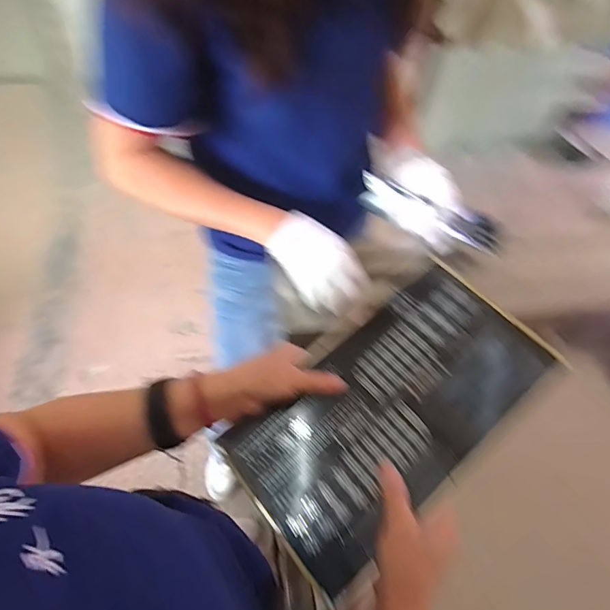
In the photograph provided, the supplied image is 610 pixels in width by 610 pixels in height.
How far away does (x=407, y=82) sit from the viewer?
2.011 metres

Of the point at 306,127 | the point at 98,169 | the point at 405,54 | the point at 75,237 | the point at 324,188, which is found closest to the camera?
the point at 98,169

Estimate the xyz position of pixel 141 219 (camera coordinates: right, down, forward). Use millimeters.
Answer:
(-691, -360, 1768)

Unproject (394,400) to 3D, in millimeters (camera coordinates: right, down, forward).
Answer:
(94, 101, 440)

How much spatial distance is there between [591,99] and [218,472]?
2.336m

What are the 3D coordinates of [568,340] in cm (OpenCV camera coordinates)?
(42.7, 5.8, 68.2)

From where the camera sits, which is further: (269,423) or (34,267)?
(34,267)

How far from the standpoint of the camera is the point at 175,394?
41.4 centimetres

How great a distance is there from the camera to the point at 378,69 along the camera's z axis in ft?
1.768

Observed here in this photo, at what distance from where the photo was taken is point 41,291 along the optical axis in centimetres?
167.8

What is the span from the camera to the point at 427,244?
60.6 centimetres

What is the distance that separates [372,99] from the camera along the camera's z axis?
22.45 inches

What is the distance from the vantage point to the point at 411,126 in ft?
6.967

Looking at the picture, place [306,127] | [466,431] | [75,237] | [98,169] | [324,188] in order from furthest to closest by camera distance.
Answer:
1. [75,237]
2. [324,188]
3. [306,127]
4. [98,169]
5. [466,431]

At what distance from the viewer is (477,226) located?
609mm

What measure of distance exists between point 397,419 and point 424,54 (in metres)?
2.040

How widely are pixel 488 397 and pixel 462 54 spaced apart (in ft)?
6.789

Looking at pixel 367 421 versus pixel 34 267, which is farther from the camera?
pixel 34 267

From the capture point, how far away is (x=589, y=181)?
220.9 centimetres

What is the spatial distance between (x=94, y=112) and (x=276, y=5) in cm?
21.6

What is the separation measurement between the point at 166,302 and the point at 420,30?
162.9 centimetres

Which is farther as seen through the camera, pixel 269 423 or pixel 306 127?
pixel 306 127

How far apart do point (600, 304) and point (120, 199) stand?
67.92 inches
